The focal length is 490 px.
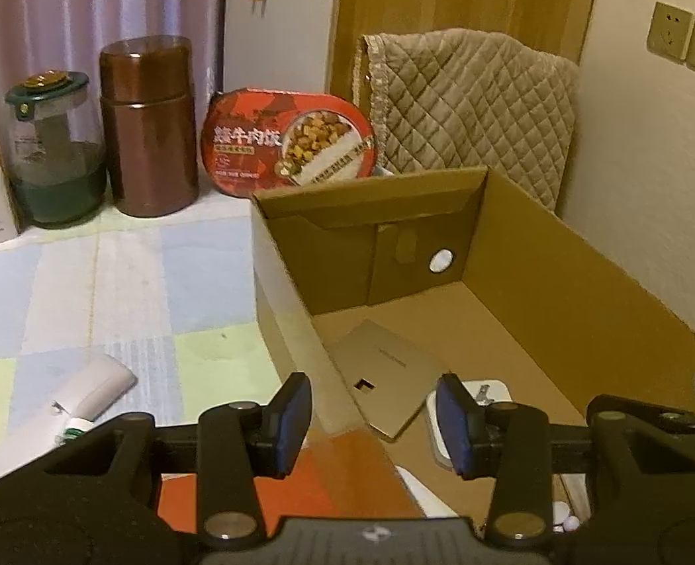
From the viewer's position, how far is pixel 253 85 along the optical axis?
1.007 meters

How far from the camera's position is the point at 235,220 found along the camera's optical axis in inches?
21.54

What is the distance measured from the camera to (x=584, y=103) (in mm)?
821

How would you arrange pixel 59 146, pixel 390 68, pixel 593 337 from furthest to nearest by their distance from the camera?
pixel 390 68 > pixel 59 146 > pixel 593 337

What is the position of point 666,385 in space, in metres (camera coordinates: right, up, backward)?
(0.211, -0.071, -0.277)

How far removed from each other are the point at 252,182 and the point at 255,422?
49.8 centimetres

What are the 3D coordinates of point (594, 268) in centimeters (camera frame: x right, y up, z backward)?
(17.7, 0.9, -32.6)

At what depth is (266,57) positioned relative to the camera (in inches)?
35.03

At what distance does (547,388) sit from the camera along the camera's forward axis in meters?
0.385

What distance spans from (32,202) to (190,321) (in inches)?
10.18

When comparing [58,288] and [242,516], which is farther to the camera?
[58,288]

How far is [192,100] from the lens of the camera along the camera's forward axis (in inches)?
20.23

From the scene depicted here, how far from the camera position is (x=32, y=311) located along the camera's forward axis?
40.1 centimetres

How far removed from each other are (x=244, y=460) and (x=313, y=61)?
27.62 inches

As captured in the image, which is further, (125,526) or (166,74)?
(166,74)

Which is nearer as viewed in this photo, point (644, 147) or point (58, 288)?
point (58, 288)

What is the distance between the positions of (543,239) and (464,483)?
0.197m

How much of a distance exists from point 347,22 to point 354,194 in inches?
14.18

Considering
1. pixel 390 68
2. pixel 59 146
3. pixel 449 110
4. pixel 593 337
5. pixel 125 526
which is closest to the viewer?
pixel 125 526

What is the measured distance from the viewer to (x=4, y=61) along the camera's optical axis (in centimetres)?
102.0

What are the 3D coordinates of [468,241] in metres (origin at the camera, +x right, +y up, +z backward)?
(0.114, 0.039, -0.461)

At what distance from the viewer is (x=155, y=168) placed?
20.20 inches

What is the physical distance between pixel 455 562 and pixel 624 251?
0.915 m
